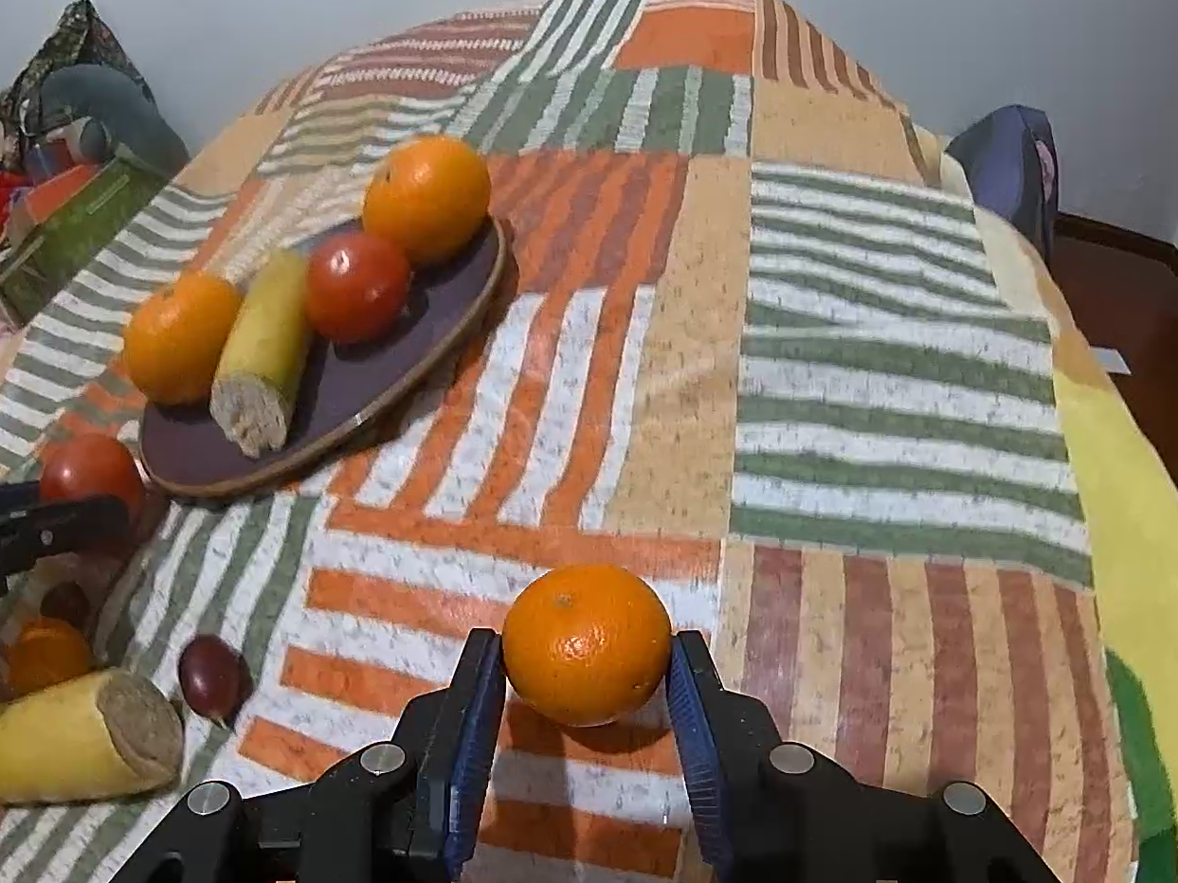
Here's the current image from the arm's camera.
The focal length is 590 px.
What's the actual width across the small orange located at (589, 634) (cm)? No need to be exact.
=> 3 centimeters
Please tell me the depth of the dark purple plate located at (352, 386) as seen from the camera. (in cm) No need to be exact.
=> 21 centimeters
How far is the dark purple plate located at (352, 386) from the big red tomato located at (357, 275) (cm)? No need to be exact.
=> 4 centimeters
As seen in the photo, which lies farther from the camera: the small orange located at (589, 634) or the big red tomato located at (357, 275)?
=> the big red tomato
